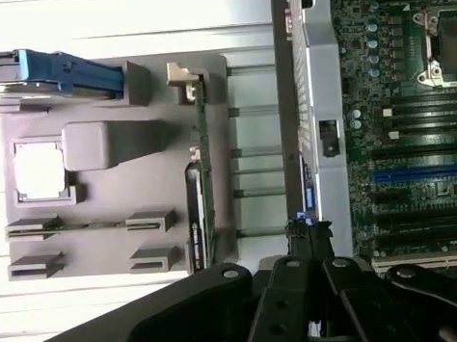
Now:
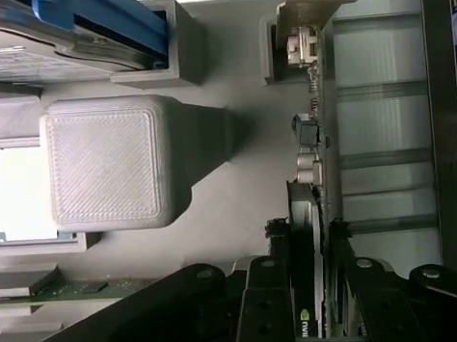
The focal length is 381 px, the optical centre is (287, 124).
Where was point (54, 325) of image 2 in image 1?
[57, 251]
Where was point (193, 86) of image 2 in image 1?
[140, 106]
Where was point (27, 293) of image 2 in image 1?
[41, 227]
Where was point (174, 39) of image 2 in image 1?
[126, 83]
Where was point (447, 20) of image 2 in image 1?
[290, 70]
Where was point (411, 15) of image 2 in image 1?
[275, 66]
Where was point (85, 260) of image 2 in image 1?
[75, 211]
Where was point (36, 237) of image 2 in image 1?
[45, 196]
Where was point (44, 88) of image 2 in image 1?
[51, 107]
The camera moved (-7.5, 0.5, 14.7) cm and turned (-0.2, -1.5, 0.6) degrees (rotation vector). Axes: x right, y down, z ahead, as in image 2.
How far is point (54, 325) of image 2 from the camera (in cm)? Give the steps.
In image 1: (57, 251)
Lens distortion: small
Without the rotation = (57, 251) rotated by (0.2, 1.5, -0.6) degrees = (72, 250)
Disparity in y = 250 − 325 = -75 px
Pixels from centre = 250 − 124 = 126 px
Depth = (focal length × move down − pixels from centre × move ahead) / disparity = (381 × 0.5 − 126 × 14.7) / (-75) = (190.5 − 1852.2) / (-75) = -1661.7 / (-75) = 22.2 cm
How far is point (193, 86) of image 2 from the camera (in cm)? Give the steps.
In image 1: (140, 106)
Lens distortion: small
Without the rotation = (140, 106) rotated by (0.2, 1.5, -0.6) degrees = (151, 106)
Disparity in x = 151 − 193 = -42 px
Pixels from centre = 151 − 287 = -136 px
Depth = (focal length × move right − pixels from centre × move ahead) / disparity = (381 × (-7.5) − (-136) × 14.7) / (-42) = (-2857.5 − (-1999.2)) / (-42) = -858.3 / (-42) = 20.4 cm
